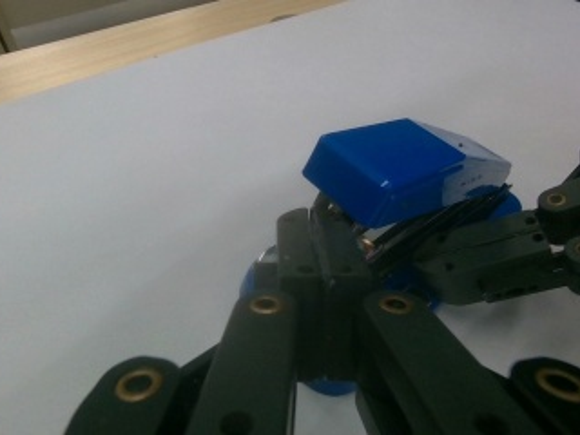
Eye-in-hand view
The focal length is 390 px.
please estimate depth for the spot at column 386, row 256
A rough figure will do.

Roughly 127 millimeters.

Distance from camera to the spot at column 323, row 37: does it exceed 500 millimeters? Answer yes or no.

No.

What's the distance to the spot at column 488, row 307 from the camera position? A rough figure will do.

Roughly 161 millimeters.

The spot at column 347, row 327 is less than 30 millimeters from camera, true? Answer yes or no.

No.

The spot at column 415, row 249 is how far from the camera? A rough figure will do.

Roughly 135 millimeters.

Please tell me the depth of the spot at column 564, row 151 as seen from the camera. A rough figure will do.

Roughly 235 millimeters.

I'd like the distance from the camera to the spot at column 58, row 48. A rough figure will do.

Roughly 297 millimeters.

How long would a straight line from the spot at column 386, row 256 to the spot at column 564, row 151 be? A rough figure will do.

Roughly 175 millimeters.

